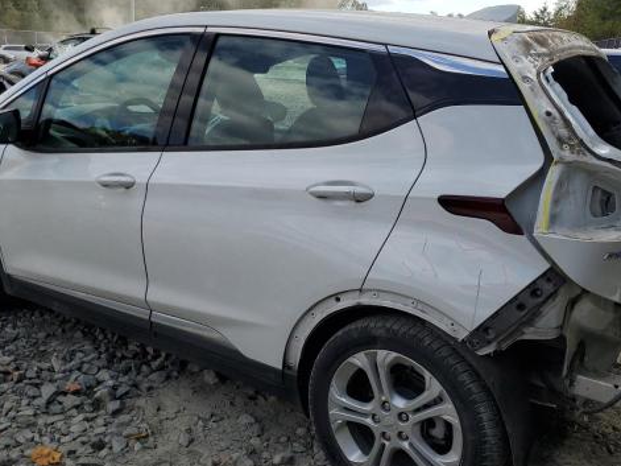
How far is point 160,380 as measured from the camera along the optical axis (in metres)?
3.43

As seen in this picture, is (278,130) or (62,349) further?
(62,349)

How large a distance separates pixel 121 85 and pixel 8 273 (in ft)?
4.28

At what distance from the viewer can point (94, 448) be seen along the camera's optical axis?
2.87 meters

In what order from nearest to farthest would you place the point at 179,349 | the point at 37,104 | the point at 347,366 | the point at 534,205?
1. the point at 534,205
2. the point at 347,366
3. the point at 179,349
4. the point at 37,104

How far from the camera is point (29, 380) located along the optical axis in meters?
3.39

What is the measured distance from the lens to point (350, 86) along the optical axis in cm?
253

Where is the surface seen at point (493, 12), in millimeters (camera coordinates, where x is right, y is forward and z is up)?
(1292, 4903, 1552)

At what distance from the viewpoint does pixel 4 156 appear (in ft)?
12.0

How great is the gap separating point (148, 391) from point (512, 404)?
1.83 metres

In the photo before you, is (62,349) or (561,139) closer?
(561,139)

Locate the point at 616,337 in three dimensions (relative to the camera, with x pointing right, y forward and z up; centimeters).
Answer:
(105, 237, -36)

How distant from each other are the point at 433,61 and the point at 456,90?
0.15 m

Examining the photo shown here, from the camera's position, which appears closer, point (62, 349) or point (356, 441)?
point (356, 441)

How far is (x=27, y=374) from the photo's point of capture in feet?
11.3

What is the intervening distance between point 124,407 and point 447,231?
183 centimetres

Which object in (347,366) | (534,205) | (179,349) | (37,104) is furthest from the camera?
(37,104)

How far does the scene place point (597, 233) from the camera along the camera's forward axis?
2104 millimetres

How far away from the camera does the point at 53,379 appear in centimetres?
342

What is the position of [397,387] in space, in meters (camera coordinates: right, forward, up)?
(0.31, 2.43, -0.54)

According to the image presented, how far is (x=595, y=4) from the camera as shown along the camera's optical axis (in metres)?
44.7

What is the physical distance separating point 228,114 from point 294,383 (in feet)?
3.67

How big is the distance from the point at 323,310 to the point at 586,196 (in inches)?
37.8
